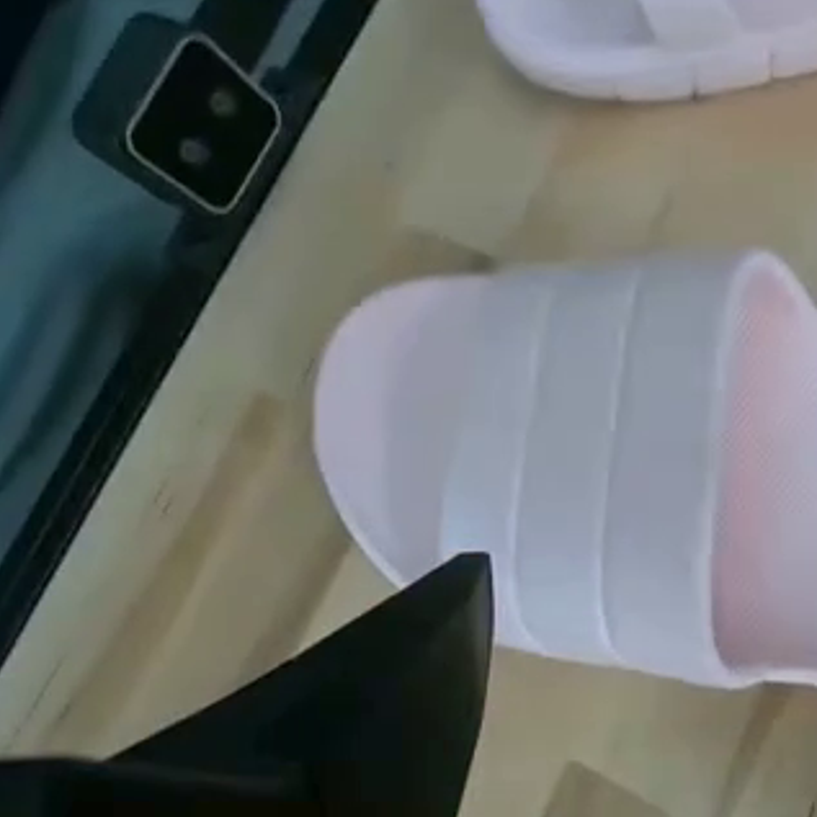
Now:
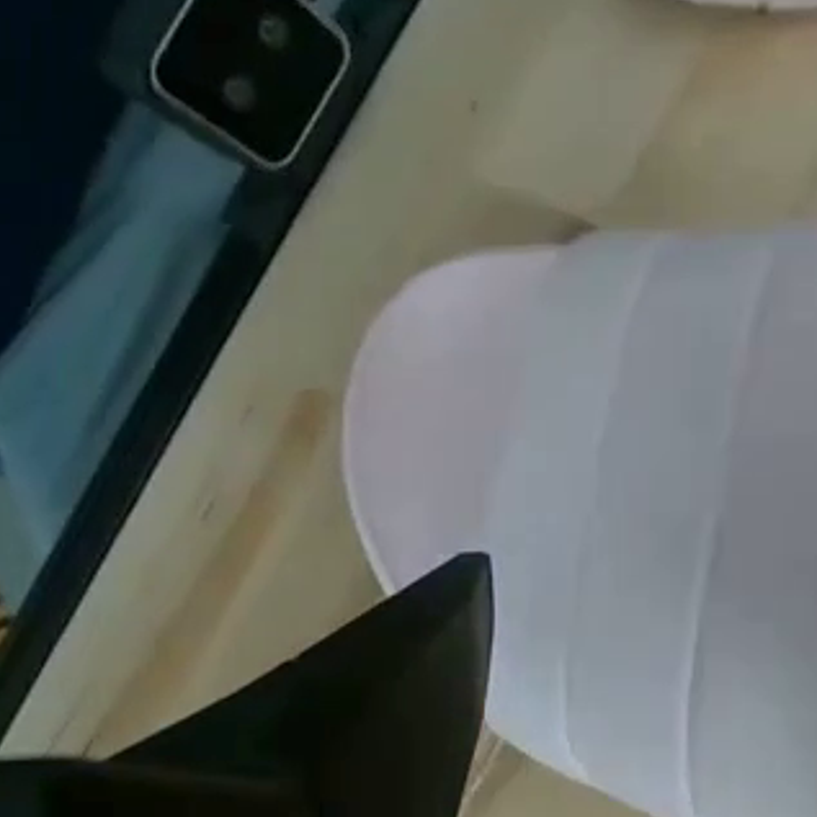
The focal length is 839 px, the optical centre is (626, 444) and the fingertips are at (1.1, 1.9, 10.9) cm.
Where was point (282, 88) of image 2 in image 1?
[226, 149]
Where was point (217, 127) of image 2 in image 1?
[176, 181]
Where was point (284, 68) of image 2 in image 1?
[228, 132]
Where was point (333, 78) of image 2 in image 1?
[267, 140]
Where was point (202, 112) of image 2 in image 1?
[164, 168]
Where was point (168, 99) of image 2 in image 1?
[139, 159]
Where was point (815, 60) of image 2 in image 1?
[657, 138]
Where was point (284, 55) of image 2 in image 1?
[229, 122]
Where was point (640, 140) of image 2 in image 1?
[526, 195]
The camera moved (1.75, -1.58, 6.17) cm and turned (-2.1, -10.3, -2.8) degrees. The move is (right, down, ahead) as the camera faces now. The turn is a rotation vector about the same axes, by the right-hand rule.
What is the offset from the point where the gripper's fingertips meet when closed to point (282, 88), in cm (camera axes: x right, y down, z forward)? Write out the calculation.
Match in image 1: (226, 149)
Lens distortion: small
With the camera's turn undone = (226, 149) rotated by (2.1, 10.3, 2.8) degrees = (409, 119)
Parallax in x = 409 − 282 = 127 px
Pixels from centre = 409 − 626 = -217 px
Depth = (focal length × move right − pixels from centre × move ahead) ÷ parallax = (839 × 1.75 − (-217) × 6.17) ÷ 127 = (1468.25 − (-1338.89)) ÷ 127 = 2807.14 ÷ 127 = 22.1 cm
Right of the camera ≈ -9.2 cm
Down from the camera ≈ -9.5 cm
Offset = (right, down, depth) − fingertips = (-9.2, -9.5, 22.1) − (1.1, 1.9, 10.9) = (-10.3, -11.4, 11.2) cm
Between the fingers? no
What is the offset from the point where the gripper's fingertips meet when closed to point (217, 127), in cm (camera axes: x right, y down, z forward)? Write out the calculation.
Match in image 1: (176, 181)
Lens distortion: small
With the camera's turn undone = (176, 181) rotated by (2.1, 10.3, 2.8) degrees = (364, 151)
Parallax in x = 364 − 217 = 147 px
Pixels from centre = 364 − 626 = -262 px
Depth = (focal length × move right − pixels from centre × move ahead) ÷ parallax = (839 × 1.75 − (-262) × 6.17) ÷ 147 = (1468.25 − (-1616.54)) ÷ 147 = 3084.79 ÷ 147 = 21.0 cm
Right of the camera ≈ -10.4 cm
Down from the camera ≈ -8.0 cm
Offset = (right, down, depth) − fingertips = (-10.4, -8.0, 21.0) − (1.1, 1.9, 10.9) = (-11.5, -9.9, 10.1) cm
Between the fingers? no
